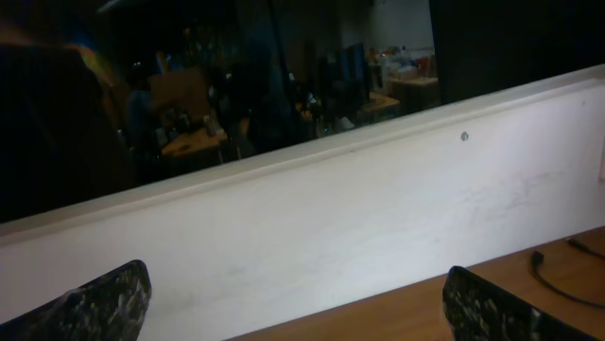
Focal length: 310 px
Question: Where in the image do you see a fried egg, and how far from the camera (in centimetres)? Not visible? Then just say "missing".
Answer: missing

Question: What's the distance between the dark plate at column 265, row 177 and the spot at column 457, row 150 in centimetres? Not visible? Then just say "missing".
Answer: missing

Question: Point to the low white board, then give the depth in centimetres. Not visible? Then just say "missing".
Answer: column 379, row 218, 66 centimeters

